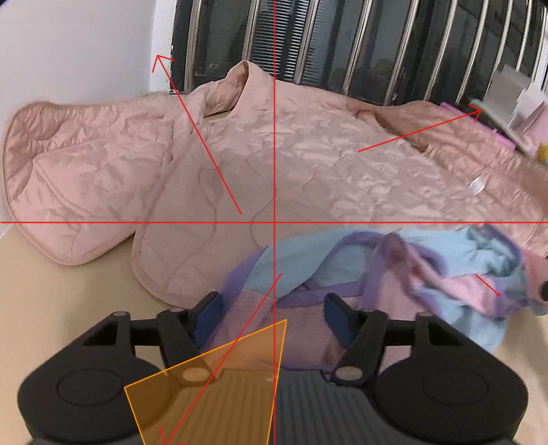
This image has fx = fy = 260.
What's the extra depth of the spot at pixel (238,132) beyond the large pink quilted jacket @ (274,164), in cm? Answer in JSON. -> {"estimate_cm": 6.5}
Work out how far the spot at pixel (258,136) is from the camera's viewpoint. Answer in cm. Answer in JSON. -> {"estimate_cm": 38.5}
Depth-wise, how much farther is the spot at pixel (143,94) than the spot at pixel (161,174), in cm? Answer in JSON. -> {"estimate_cm": 32.5}
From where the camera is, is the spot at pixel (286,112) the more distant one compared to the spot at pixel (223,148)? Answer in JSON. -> {"estimate": true}
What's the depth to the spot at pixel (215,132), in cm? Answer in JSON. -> {"estimate_cm": 37.2}
